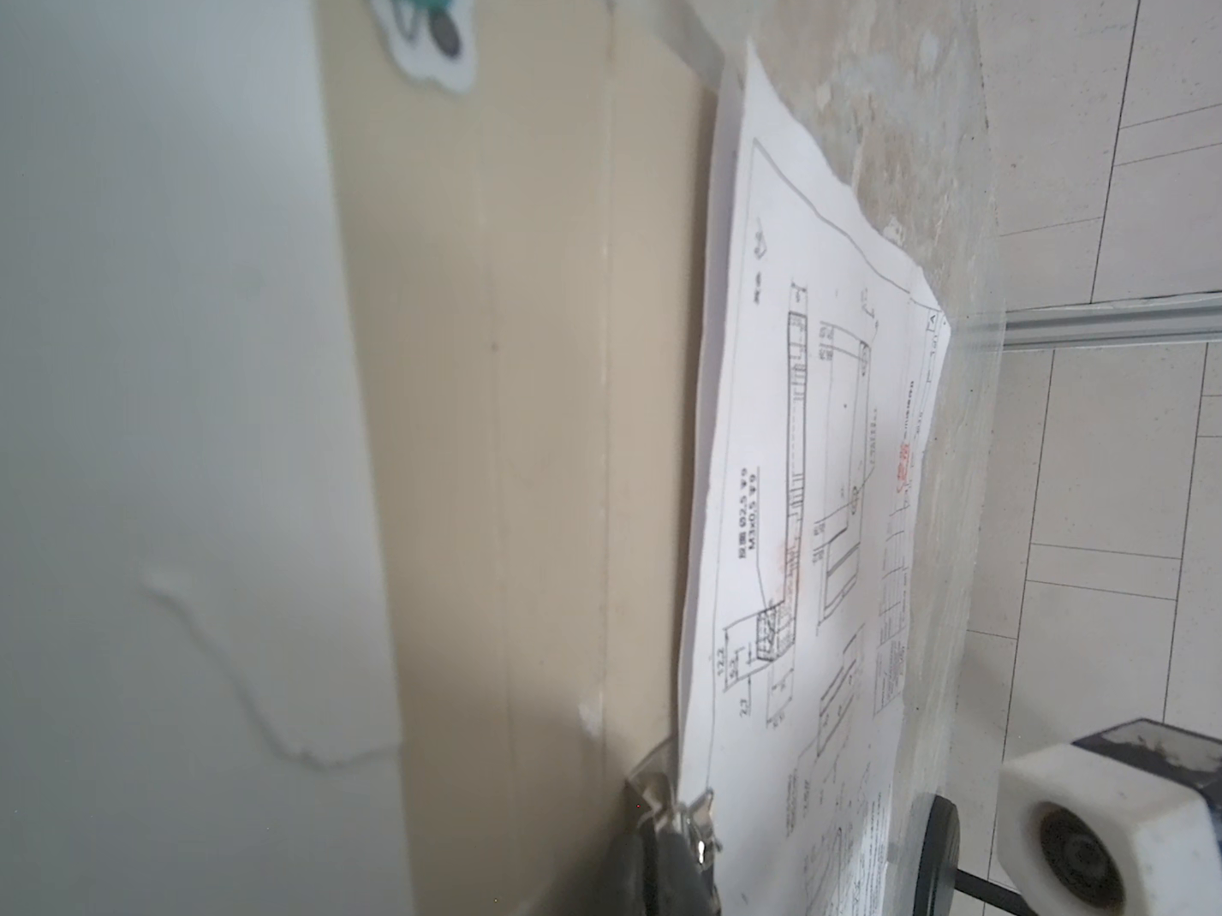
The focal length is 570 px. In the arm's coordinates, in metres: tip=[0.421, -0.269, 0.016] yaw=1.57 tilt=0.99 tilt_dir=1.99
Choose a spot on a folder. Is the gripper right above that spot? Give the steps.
Folder: pixel (544, 431)
Where the gripper would land: (607, 846)
Error right in the picture ≈ -0.016 m
Error up in the picture ≈ 0.064 m
Picture right, in the arm's axes = (cos(yaw), sin(yaw)) = (cos(1.57), sin(1.57)) = (0.001, 1.000)
Picture up, in the arm's axes = (-sin(yaw), cos(yaw)) = (-1.000, 0.001)
Move = error right × picture right + error up × picture up = -0.016 × (0.001, 1.000) + 0.064 × (-1.000, 0.001) = (-0.064, -0.016) m
Target = tip + move = (0.421, -0.269) + (-0.064, -0.016) = (0.357, -0.285) m
Distance to move = √((-0.064)² + (-0.016)²) = 0.066 m
Lined up (within 0.02 m)? 0.066 ≥ 0.02, so no
